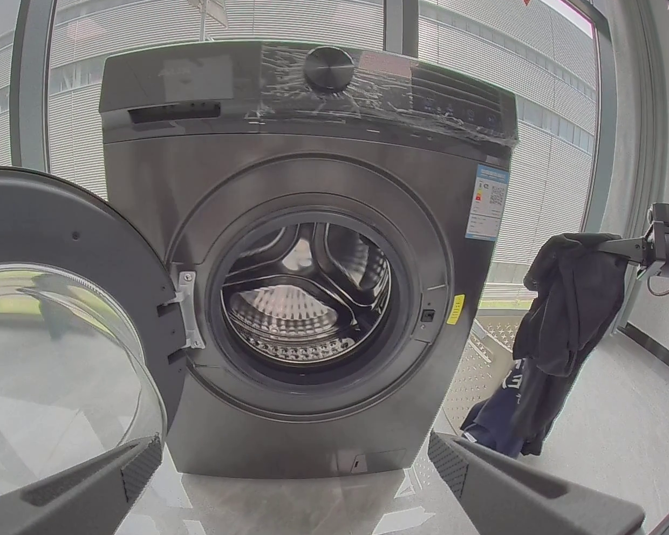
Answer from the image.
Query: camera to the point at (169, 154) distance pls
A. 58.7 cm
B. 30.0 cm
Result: B
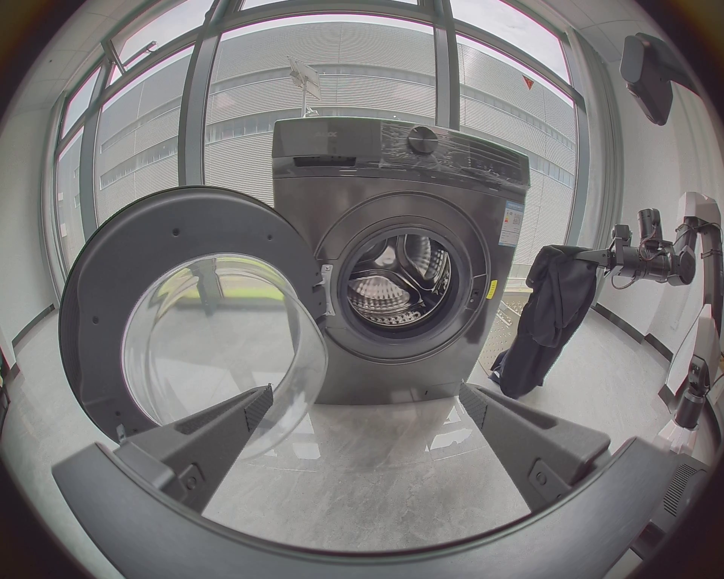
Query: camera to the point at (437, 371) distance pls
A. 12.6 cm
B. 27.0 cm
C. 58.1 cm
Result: C
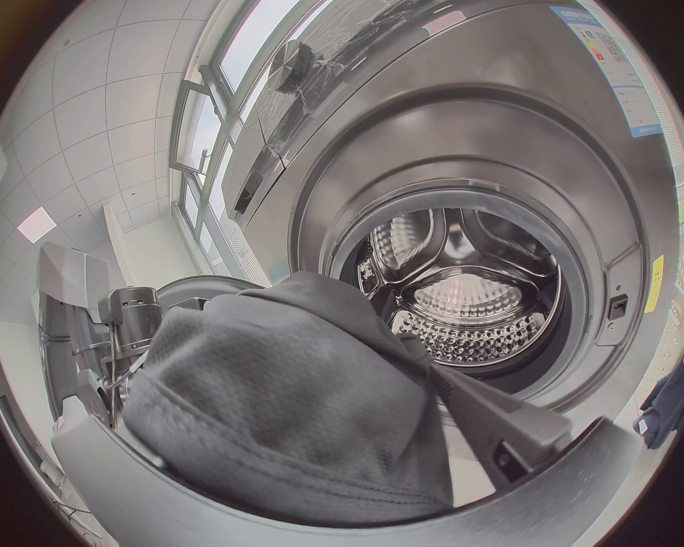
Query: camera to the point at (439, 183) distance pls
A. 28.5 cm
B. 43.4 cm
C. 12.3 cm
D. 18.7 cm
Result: C
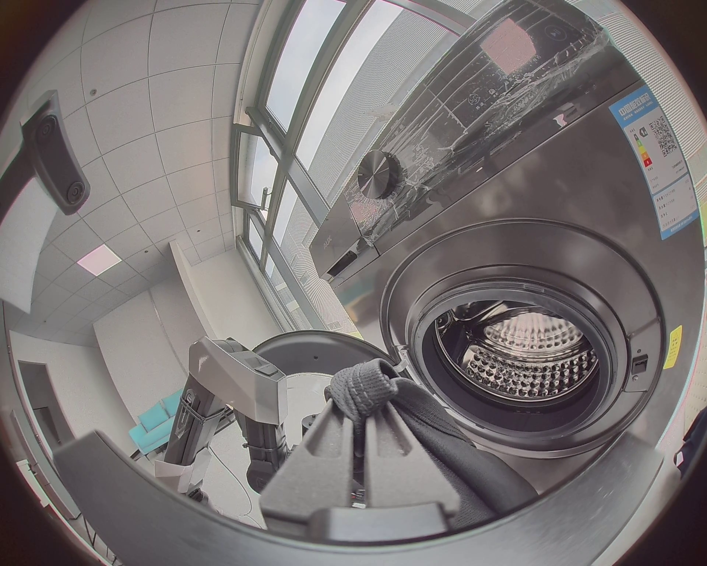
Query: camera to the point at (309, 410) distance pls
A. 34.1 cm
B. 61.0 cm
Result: A
